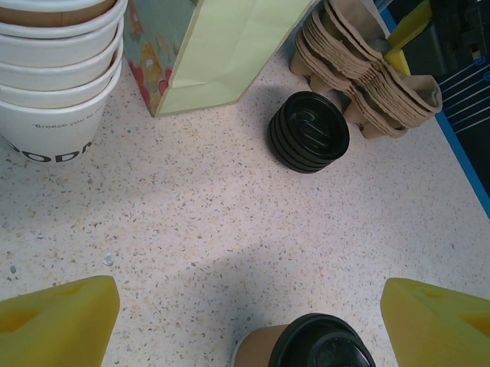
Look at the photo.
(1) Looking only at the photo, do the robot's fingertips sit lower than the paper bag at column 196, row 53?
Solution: Yes.
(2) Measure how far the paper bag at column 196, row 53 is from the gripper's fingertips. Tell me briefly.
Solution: Around 0.205 metres, I'd say.
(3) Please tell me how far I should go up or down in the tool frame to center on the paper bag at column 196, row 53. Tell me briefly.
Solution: It's 0.058 metres up.
